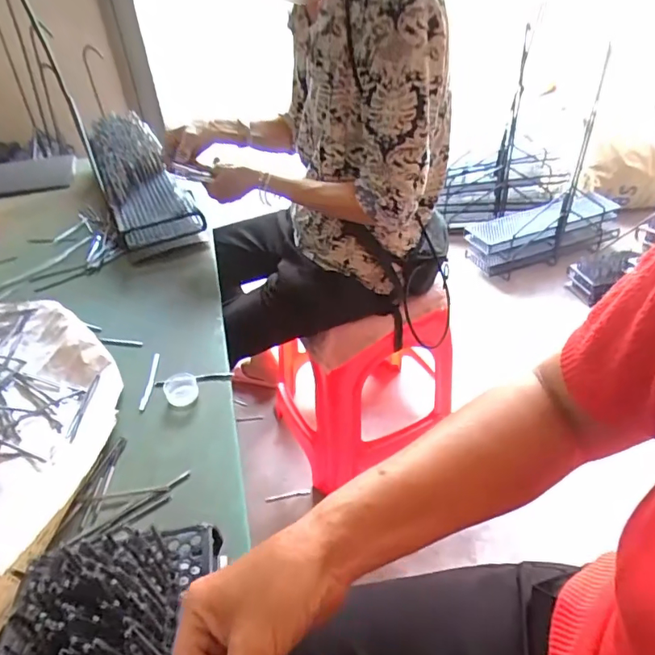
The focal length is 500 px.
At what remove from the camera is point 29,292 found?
85.4cm

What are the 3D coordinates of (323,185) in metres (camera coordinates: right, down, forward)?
(-0.007, -0.224, 0.787)

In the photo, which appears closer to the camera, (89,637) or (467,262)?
(89,637)

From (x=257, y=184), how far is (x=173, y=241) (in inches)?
8.66

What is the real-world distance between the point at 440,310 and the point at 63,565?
82.3 cm

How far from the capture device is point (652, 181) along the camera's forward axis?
95.31 inches

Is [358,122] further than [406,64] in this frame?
Yes

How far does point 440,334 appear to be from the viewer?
1060mm

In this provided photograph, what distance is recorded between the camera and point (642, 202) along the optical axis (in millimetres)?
2402

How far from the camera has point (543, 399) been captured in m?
0.351

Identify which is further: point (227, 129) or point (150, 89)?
point (150, 89)

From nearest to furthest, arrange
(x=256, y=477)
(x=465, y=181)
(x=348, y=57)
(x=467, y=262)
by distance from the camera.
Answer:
(x=348, y=57), (x=256, y=477), (x=467, y=262), (x=465, y=181)

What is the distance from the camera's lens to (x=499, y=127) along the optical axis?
206.4cm

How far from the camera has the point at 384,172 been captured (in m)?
0.735

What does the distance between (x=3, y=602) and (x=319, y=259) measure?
66.7 centimetres

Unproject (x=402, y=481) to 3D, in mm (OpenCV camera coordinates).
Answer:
(47, 98, 315)

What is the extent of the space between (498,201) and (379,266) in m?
1.615

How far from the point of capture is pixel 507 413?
1.132 feet

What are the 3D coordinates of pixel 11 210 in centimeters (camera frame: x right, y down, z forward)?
(-72.2, -26.7, 113.9)

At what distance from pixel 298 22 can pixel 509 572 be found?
830mm

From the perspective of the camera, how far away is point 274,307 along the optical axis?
36.52 inches

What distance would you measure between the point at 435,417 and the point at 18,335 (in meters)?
0.889

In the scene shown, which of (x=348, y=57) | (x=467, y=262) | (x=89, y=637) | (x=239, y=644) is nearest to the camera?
(x=239, y=644)
